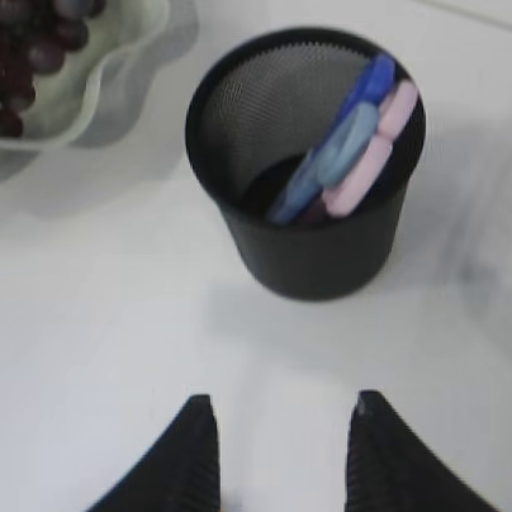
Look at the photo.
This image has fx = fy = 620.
Measured from the fingertips, the pen holder located at 307,166 is 14.3 cm away.
